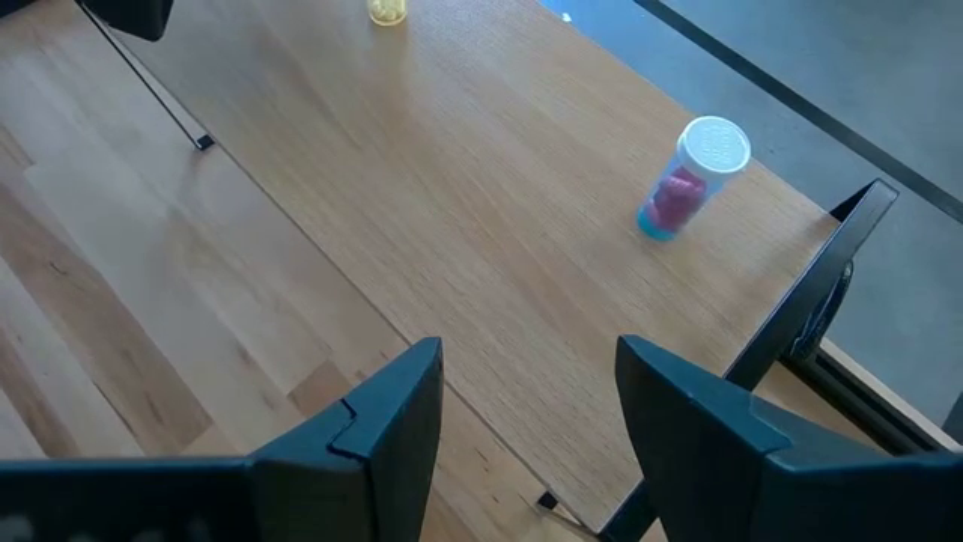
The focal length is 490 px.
> Range to the pink bottle at column 713, row 151?
1: 77 centimeters
2: 9 centimeters
3: 38 centimeters
4: 19 centimeters
4
> Across, is the pink bottle at column 713, row 151 bigger than 4.8 centimeters?
1: Yes
2: No
2
> how long is the pink bottle at column 713, row 151
1: 4 centimeters
2: 6 centimeters
2
